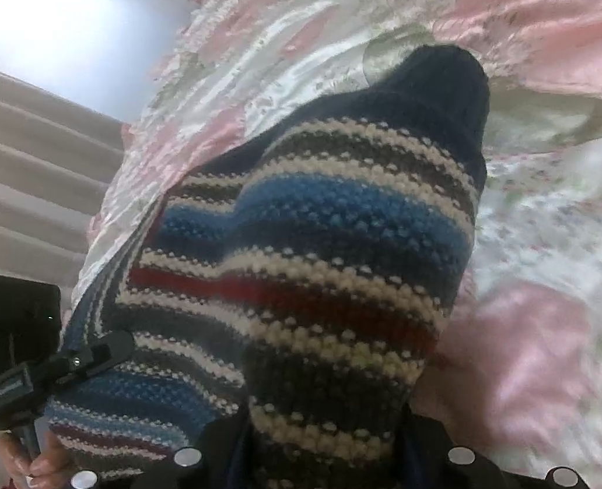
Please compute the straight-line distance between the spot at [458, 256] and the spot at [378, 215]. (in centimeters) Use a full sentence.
A straight line from the spot at [458, 256] to the spot at [378, 215] would be 2.9 centimeters long.

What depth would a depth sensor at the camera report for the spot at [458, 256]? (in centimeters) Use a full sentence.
Looking through the camera, the spot at [458, 256] is about 10.5 centimeters away.

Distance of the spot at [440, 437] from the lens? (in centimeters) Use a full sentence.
The spot at [440, 437] appears at a camera distance of 8.0 centimeters.

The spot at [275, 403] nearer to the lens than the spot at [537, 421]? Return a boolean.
True

